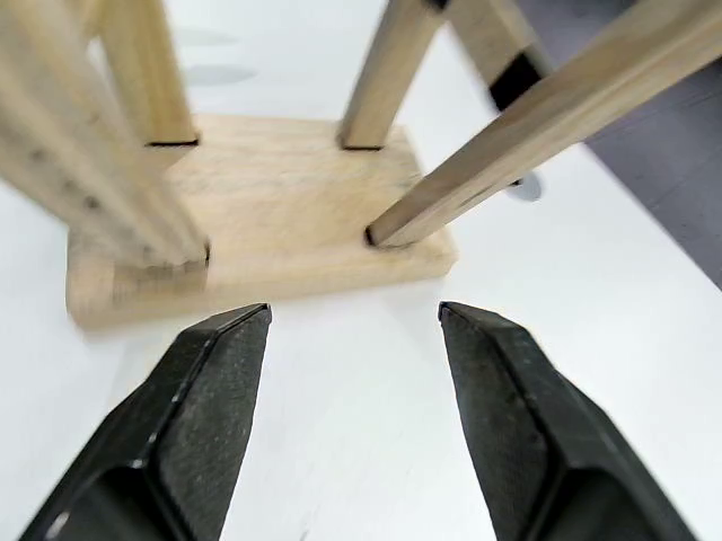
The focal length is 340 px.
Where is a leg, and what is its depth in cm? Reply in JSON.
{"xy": [392, 47], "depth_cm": 20.0}
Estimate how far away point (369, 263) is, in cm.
22.1
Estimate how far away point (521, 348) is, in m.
0.067
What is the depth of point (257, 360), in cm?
9.5
